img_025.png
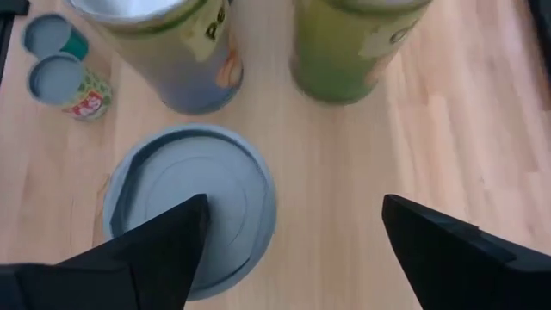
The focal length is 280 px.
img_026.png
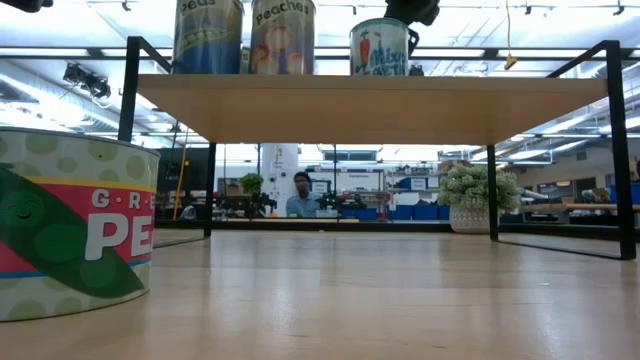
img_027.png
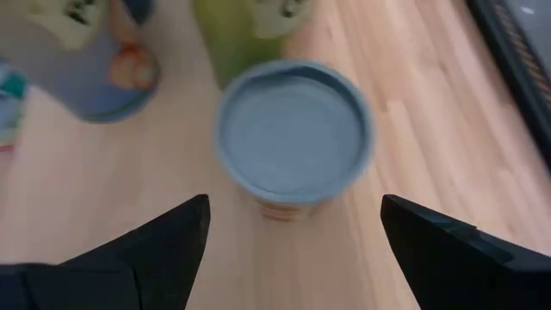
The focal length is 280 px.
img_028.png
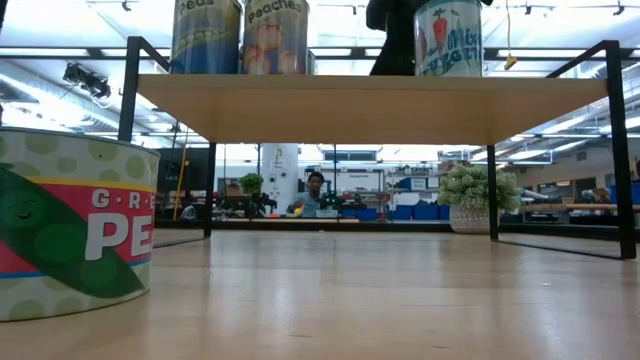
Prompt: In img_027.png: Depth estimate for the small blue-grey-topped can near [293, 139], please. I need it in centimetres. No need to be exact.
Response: about 12 cm

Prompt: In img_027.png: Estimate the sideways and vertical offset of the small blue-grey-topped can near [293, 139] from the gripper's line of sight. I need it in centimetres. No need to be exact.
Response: left: 0 cm / up: 2 cm

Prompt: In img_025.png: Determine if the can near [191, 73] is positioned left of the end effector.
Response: yes

